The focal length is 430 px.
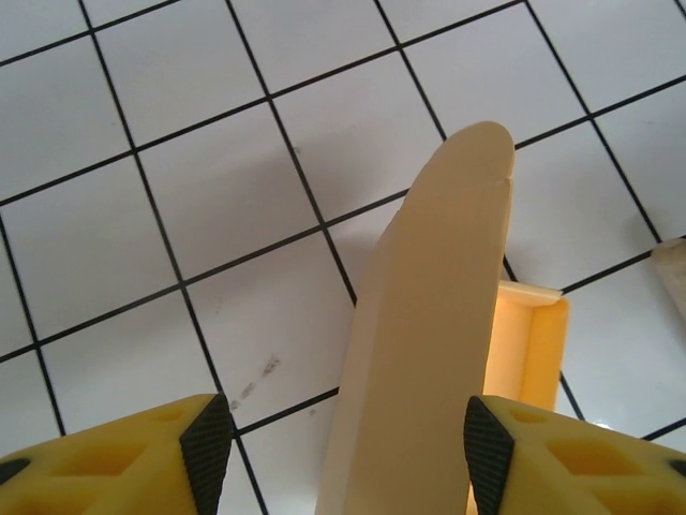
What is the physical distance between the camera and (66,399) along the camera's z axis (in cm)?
26.4

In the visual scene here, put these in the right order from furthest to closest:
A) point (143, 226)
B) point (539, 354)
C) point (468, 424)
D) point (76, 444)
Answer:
point (143, 226)
point (539, 354)
point (468, 424)
point (76, 444)

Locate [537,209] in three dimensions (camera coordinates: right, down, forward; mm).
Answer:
(131, -33, 281)

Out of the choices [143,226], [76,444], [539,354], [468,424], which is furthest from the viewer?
[143,226]

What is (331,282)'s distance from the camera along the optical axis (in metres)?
0.275

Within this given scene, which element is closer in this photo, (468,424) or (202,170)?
(468,424)

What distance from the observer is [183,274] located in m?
0.277

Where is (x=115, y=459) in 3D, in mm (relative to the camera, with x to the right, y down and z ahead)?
(-38, 34, 71)

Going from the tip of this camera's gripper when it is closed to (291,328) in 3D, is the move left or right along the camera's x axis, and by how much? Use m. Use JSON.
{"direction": "left", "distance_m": 0.033}

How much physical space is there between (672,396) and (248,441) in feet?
0.867

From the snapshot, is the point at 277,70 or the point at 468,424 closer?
the point at 468,424

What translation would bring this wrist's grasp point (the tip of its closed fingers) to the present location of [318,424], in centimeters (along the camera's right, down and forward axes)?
(-1.5, 6.7, 16.7)

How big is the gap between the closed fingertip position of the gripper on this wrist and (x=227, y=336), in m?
0.191

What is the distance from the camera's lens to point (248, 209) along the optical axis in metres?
0.283

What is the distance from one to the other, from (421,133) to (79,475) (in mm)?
274

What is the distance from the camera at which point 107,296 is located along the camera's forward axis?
27.5 cm

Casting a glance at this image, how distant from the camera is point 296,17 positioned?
30.5 centimetres

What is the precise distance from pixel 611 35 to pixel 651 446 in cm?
33.4

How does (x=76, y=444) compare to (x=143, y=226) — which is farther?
(x=143, y=226)

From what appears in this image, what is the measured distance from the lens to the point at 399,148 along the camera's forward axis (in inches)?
11.36

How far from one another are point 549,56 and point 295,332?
10.29 inches

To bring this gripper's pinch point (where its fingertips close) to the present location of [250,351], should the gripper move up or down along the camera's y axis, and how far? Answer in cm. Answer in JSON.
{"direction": "down", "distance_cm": 2.4}

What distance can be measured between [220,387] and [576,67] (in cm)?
32.6

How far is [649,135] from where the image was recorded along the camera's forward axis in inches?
11.35

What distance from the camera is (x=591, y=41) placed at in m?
0.300

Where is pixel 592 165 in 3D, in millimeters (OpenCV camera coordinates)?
(171, -64, 285)

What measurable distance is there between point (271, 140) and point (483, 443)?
0.251 m
